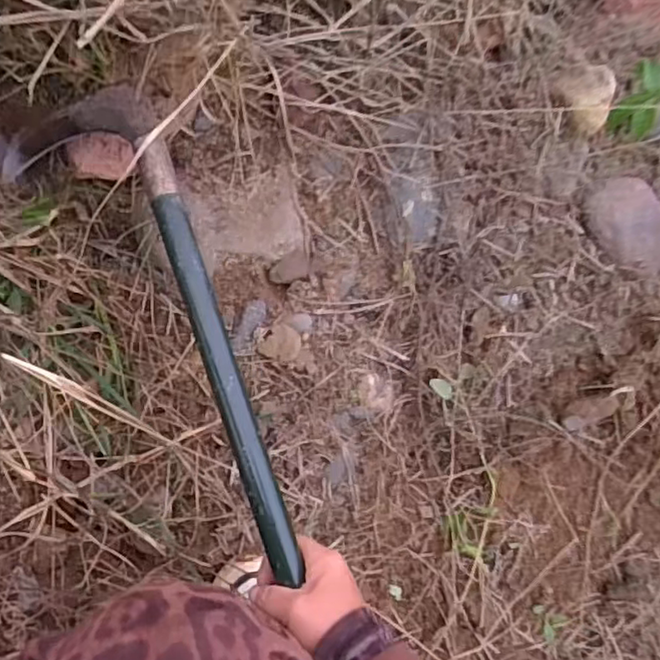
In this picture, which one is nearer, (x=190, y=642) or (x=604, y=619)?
(x=190, y=642)

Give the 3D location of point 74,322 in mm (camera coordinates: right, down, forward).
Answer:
(-229, -7, 532)

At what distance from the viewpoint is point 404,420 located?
634 millimetres

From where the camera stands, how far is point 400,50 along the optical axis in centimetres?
62.1

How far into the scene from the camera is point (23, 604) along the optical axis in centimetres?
49.4

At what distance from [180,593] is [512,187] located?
555mm

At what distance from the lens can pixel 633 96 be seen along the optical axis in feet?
2.398

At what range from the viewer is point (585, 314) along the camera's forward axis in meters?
0.701

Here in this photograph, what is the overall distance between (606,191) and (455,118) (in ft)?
0.596

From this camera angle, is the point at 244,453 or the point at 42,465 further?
the point at 42,465

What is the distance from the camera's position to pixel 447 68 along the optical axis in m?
0.650

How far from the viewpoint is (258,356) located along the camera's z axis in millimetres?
575

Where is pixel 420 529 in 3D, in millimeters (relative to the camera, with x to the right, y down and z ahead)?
(91, 205, 632)

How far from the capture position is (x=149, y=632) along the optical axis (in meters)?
0.215

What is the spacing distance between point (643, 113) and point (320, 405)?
1.466ft

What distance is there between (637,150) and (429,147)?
25.5cm

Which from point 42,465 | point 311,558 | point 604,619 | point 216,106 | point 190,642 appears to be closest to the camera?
point 190,642

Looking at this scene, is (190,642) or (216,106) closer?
(190,642)

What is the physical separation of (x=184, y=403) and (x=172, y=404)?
0.036 ft

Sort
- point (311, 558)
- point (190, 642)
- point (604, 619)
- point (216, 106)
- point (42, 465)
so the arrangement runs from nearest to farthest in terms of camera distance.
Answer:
point (190, 642) < point (311, 558) < point (42, 465) < point (216, 106) < point (604, 619)

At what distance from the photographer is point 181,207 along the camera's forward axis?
0.468 metres

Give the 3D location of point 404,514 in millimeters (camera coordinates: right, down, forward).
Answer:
(74, 189, 629)

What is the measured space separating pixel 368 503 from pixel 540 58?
48.1cm
